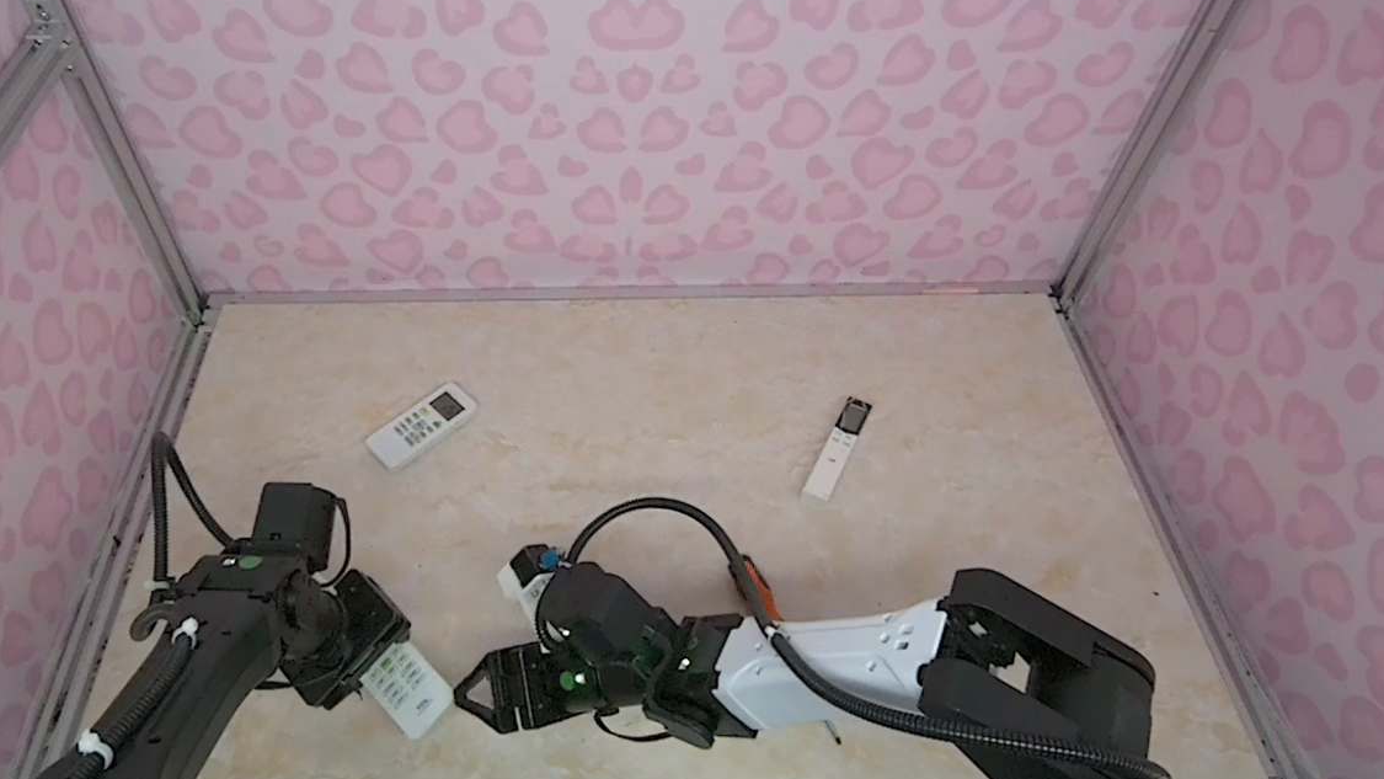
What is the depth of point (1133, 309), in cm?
115.5
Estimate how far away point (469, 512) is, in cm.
102.2
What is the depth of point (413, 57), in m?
1.004
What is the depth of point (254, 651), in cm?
58.0
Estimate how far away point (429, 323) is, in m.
1.204
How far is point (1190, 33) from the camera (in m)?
0.983
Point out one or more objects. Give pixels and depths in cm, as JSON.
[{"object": "slim white remote with display", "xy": [842, 438], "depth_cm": 106.0}]
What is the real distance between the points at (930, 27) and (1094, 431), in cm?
51.2
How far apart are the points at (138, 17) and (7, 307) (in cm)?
32.8
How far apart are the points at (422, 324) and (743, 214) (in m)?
0.438
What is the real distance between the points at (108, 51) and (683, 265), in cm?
71.7
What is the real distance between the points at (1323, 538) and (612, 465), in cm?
69.7
